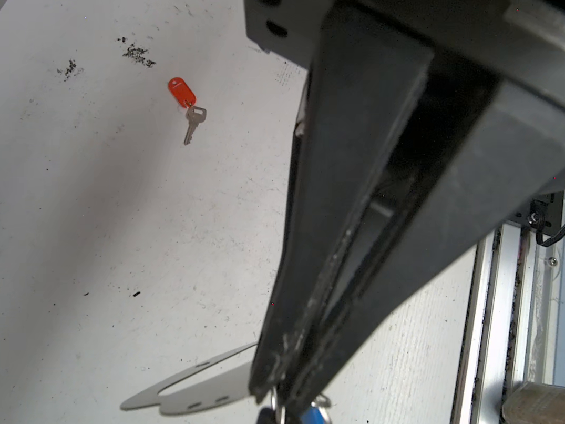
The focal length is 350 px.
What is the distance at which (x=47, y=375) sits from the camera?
0.36 meters

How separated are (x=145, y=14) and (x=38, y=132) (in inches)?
8.51

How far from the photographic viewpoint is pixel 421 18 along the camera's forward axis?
6.3cm

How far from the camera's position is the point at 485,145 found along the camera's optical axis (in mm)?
65

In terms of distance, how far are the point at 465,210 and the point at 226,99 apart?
444 millimetres

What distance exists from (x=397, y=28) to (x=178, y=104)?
44.5cm

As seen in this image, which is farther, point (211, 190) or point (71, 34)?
point (71, 34)

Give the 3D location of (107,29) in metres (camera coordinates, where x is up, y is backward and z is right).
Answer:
(0.241, -0.503, -0.249)

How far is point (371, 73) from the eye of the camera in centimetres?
6.6

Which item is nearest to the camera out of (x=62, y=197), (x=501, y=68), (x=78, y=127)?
(x=501, y=68)

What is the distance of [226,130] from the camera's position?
0.46 m

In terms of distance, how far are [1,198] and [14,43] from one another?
0.22m

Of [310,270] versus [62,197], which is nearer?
[310,270]

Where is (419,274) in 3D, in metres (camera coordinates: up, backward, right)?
(-0.012, -0.071, 0.027)

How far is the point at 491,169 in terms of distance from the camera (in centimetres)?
6.5

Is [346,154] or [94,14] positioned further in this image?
[94,14]

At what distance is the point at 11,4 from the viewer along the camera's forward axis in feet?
1.68

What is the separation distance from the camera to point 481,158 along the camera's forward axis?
2.57 inches

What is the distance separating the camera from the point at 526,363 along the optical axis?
0.38 metres

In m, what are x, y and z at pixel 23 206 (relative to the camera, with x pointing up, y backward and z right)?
(0.006, -0.419, -0.310)

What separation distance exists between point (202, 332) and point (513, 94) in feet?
1.22

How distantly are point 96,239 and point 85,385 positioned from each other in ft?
0.48

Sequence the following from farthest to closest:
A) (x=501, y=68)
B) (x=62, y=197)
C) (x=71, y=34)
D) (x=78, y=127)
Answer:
1. (x=71, y=34)
2. (x=78, y=127)
3. (x=62, y=197)
4. (x=501, y=68)
